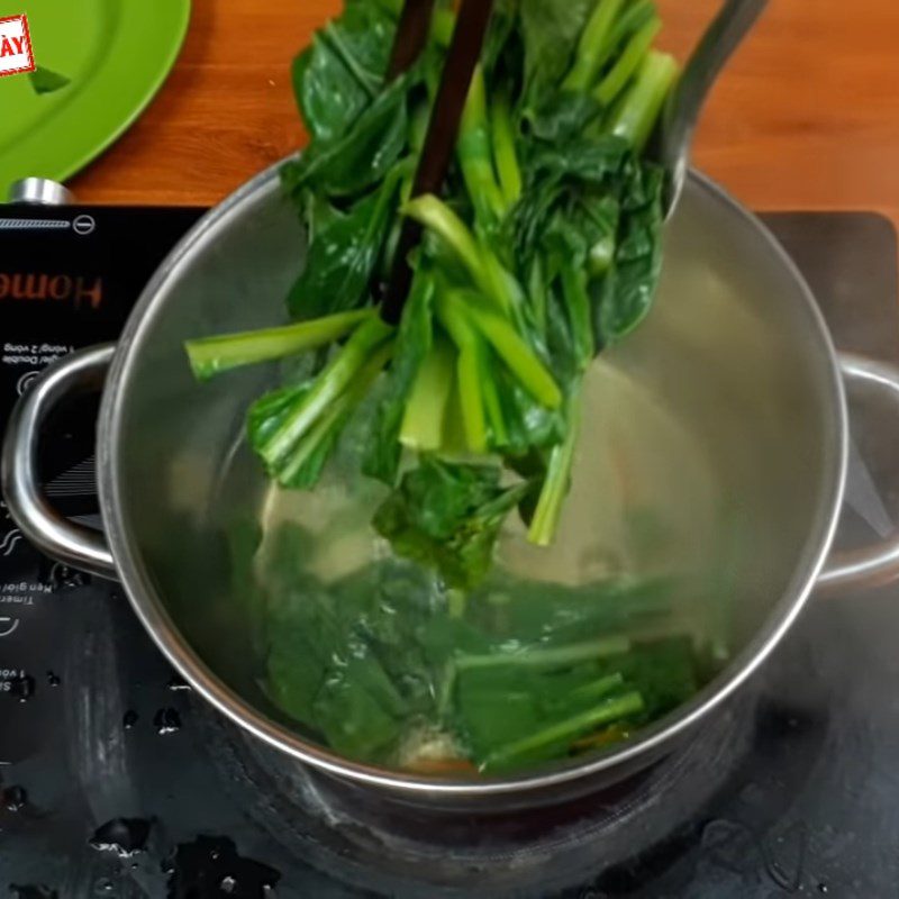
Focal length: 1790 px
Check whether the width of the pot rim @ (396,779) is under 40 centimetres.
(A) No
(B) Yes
B
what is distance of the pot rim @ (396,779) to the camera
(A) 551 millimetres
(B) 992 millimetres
A
